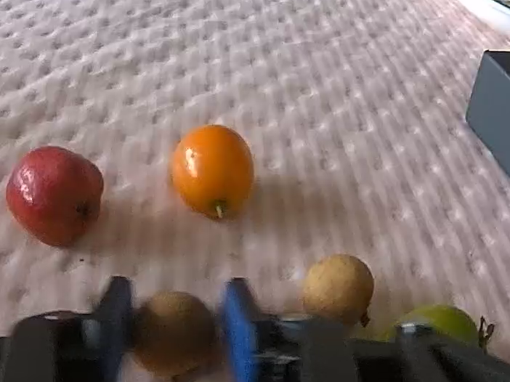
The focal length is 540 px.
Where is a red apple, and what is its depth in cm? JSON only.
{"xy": [55, 194], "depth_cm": 18.1}
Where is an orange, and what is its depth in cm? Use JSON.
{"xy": [211, 169], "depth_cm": 19.5}
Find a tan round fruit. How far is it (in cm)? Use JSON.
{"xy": [338, 289], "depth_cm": 15.8}
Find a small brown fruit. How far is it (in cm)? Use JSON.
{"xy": [175, 340], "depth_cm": 14.0}
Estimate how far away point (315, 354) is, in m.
0.087
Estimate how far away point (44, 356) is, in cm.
8.5
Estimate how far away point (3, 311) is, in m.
0.169
